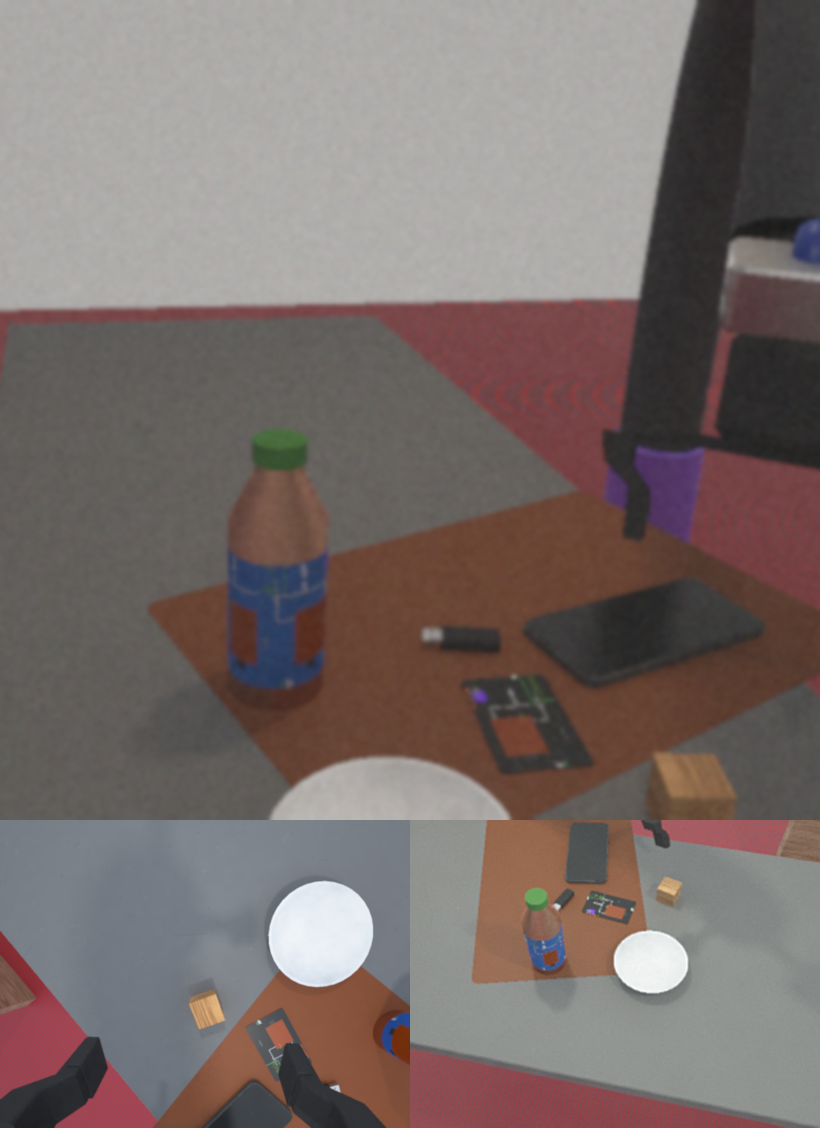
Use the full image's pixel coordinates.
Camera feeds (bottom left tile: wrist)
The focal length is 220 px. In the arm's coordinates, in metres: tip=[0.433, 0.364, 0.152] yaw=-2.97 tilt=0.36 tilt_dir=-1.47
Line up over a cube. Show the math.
Cube: pixel (206, 1009)
Where the gripper would land: (198, 1002)
Error right in the picture: about 0.009 m
Error up in the picture: about -0.009 m
Picture right, in the arm's axes = (cos(yaw), sin(yaw)) = (cos(-2.97), sin(-2.97)) = (-0.985, -0.171)
Picture up, in the arm's axes = (-sin(yaw), cos(yaw)) = (0.171, -0.985)
Move = error right * picture right + error up * picture up = 0.009 * (-0.985, -0.171) + (-0.009) * (0.171, -0.985) = (-0.010, 0.007) m
Goal = tip + move = (0.433, 0.364) + (-0.010, 0.007) = (0.423, 0.371) m
Distance to move = sqrt((-0.010)^2 + 0.007^2) = 0.012 m
Lined up to begin with (within 0.02 m)? 0.012 < 0.02, so yes
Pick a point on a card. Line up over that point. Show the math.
Card: pixel (273, 1039)
Where the gripper would land: (198, 1002)
Error right in the picture: about 0.096 m
Error up in the picture: about -0.054 m
Picture right, in the arm's axes = (cos(yaw), sin(yaw)) = (cos(-2.97), sin(-2.97)) = (-0.985, -0.171)
Picture up, in the arm's axes = (-sin(yaw), cos(yaw)) = (0.171, -0.985)
Move = error right * picture right + error up * picture up = 0.096 * (-0.985, -0.171) + (-0.054) * (0.171, -0.985) = (-0.104, 0.037) m
Goal = tip + move = (0.433, 0.364) + (-0.104, 0.037) = (0.329, 0.401) m
Distance to move = sqrt((-0.104)^2 + 0.037^2) = 0.110 m
Lined up to begin with (within 0.02 m)? 0.110 >= 0.02, so no
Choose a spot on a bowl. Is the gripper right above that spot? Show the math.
Bowl: pixel (320, 934)
Where the gripper would land: (198, 1002)
Error right in the picture: about 0.144 m
Error up in the picture: about 0.080 m
Picture right, in the arm's axes = (cos(yaw), sin(yaw)) = (cos(-2.97), sin(-2.97)) = (-0.985, -0.171)
Picture up, in the arm's axes = (-sin(yaw), cos(yaw)) = (0.171, -0.985)
Move = error right * picture right + error up * picture up = 0.144 * (-0.985, -0.171) + 0.080 * (0.171, -0.985) = (-0.128, -0.103) m
Goal = tip + move = (0.433, 0.364) + (-0.128, -0.103) = (0.305, 0.261) m
Distance to move = sqrt((-0.128)^2 + (-0.103)^2) = 0.164 m
Lined up (within 0.02 m)? 0.164 >= 0.02, so no
